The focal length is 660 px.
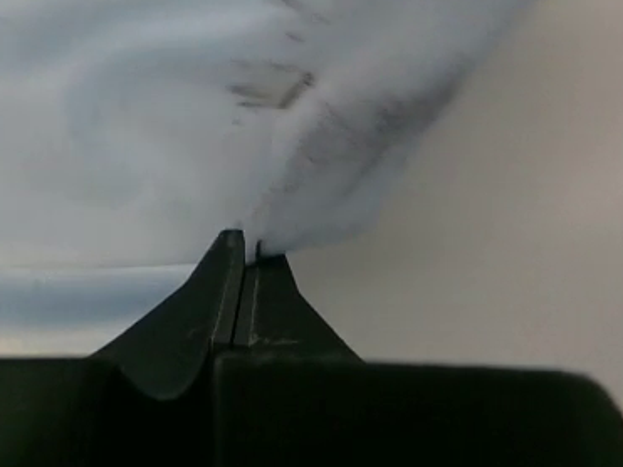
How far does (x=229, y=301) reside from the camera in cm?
10.2

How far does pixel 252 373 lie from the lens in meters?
0.03

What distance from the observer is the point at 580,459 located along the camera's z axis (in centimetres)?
3.2

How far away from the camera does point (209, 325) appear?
0.09m

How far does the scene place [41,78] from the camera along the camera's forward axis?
0.24 meters

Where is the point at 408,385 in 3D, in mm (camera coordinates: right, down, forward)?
(5, 8, 34)

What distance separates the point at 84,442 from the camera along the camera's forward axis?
37 mm

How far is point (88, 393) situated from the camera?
0.04m

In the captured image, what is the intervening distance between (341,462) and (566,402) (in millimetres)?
12

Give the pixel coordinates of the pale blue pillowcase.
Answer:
(71,19)

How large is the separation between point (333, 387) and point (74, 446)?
0.01 metres

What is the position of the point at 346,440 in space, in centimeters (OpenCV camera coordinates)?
(0.2, 1.0, 3.2)

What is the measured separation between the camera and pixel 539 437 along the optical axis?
0.03m
